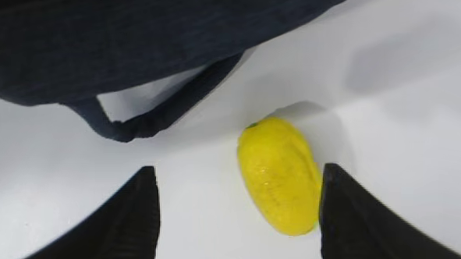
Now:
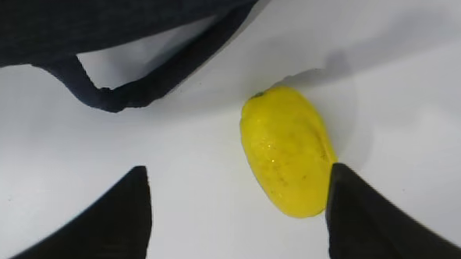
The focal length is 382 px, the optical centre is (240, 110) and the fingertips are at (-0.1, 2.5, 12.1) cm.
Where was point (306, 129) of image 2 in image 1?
[296, 154]
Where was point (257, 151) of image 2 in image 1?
[252, 175]
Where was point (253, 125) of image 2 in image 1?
[248, 152]
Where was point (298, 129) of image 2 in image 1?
[288, 154]
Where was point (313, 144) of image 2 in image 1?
[302, 168]
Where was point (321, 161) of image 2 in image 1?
[309, 183]
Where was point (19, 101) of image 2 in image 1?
[42, 138]
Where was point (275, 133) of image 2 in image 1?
[267, 158]
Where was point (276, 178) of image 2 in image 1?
[269, 199]
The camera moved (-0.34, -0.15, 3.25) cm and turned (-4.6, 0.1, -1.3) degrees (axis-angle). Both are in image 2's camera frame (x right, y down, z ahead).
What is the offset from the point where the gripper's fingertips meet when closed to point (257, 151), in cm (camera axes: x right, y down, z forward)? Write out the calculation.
In image 1: (252, 175)
Lens distortion: small
Without the rotation = (252, 175) rotated by (4.6, -0.1, 1.3) degrees = (250, 144)
Parallax in x = 250 - 257 = -7 px, too small to triangulate
Estimated depth ≈ 19.3 cm
Right of the camera = (x - centre x) × depth / focal length = (257 - 240) × 19.3 / 382 = 0.9 cm
Down from the camera = (y - centre y) × depth / focal length = (151 - 110) × 19.3 / 382 = 2.1 cm
Offset = (right, down, depth) - fingertips = (0.9, 2.1, 19.3) - (-0.1, 2.5, 12.1) = (1.0, -0.4, 7.2) cm
Is that point where the fingertips would close? no
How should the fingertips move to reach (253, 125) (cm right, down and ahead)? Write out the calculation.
In image 1: (248, 152)
Lens distortion: small
Without the rotation = (248, 152) rotated by (4.6, -0.1, 1.3) degrees = (247, 121)
Parallax in x = 247 - 253 = -6 px, too small to triangulate
Estimated depth ≈ 19.5 cm
Right of the camera = (x - centre x) × depth / focal length = (253 - 240) × 19.5 / 382 = 0.7 cm
Down from the camera = (y - centre y) × depth / focal length = (125 - 110) × 19.5 / 382 = 0.8 cm
Offset = (right, down, depth) - fingertips = (0.7, 0.8, 19.5) - (-0.1, 2.5, 12.1) = (0.8, -1.7, 7.4) cm
Is that point where the fingertips would close? no
